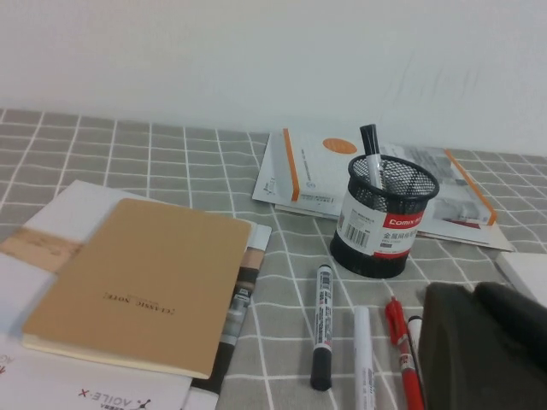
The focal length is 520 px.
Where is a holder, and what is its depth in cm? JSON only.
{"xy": [382, 222], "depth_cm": 50.6}
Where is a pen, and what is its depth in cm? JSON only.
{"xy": [372, 153], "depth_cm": 52.2}
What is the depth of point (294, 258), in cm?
54.3
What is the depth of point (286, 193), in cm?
65.1
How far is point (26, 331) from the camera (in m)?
0.386
